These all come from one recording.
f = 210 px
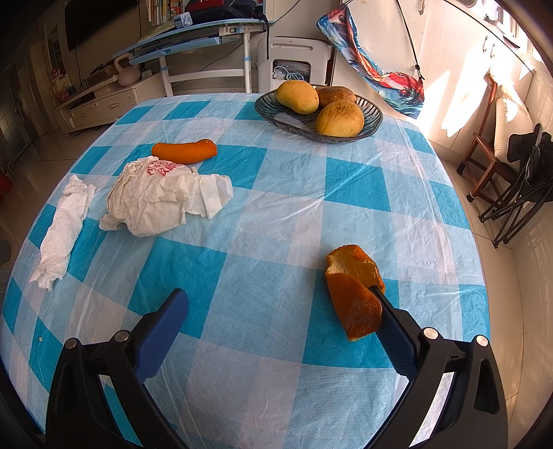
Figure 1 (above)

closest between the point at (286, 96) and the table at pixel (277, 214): table at pixel (277, 214)
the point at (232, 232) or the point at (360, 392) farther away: point at (232, 232)
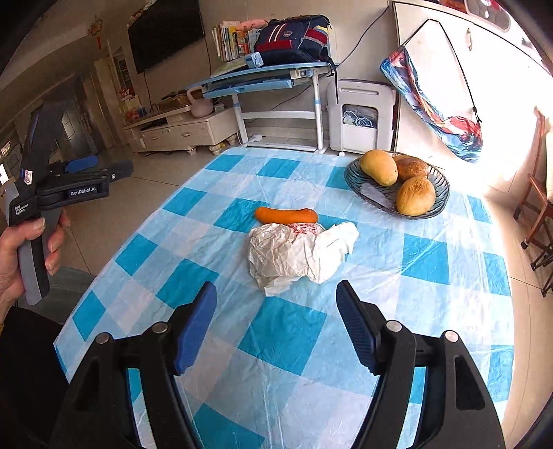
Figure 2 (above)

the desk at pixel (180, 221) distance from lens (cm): 27.6
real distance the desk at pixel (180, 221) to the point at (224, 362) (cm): 20.0
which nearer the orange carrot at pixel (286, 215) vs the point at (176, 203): orange carrot at pixel (286, 215)
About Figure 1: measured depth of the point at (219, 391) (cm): 8.5
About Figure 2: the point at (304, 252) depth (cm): 17.2
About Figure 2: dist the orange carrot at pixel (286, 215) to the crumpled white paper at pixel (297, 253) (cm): 7.0
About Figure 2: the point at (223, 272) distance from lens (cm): 20.8
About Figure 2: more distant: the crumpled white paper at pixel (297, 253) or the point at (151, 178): point at (151, 178)
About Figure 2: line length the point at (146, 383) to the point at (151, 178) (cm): 181.0
